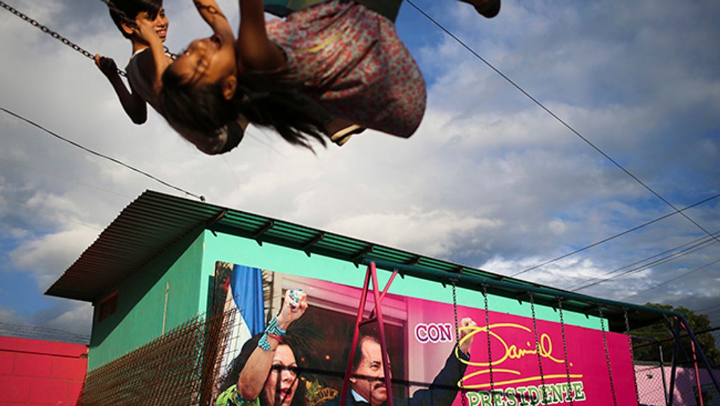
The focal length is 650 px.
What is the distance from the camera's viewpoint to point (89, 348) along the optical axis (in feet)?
40.6

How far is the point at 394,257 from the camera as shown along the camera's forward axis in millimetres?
10289

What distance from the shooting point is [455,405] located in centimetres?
937

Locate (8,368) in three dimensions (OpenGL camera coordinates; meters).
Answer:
(-5.64, -2.66, -10.49)

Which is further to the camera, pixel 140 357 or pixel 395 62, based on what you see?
pixel 140 357

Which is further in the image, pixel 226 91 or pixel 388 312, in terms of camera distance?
pixel 388 312

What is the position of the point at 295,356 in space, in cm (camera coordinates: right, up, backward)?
(-81, -193, -826)

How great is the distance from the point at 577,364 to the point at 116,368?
7200mm

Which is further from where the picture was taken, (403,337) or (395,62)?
(403,337)

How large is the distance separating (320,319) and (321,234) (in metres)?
1.27

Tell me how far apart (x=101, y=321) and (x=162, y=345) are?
18.3 ft

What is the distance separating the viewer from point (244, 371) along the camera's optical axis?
25.8 ft

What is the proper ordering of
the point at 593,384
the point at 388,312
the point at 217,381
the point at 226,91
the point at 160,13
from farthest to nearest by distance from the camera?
the point at 593,384
the point at 388,312
the point at 217,381
the point at 160,13
the point at 226,91

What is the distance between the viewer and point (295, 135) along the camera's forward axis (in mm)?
1742

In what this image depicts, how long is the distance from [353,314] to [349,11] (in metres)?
7.55

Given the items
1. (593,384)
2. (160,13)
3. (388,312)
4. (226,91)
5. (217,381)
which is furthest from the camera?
(593,384)

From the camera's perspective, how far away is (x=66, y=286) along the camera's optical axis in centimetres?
1197

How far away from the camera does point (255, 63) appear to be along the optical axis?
1506 millimetres

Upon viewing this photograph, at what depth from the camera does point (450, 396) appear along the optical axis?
9.34 metres

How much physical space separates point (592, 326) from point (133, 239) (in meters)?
9.07

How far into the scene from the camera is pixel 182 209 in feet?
27.3

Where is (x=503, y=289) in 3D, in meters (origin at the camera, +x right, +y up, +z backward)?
(2.58, -1.55, -11.79)

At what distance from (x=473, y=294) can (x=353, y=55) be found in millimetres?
10169
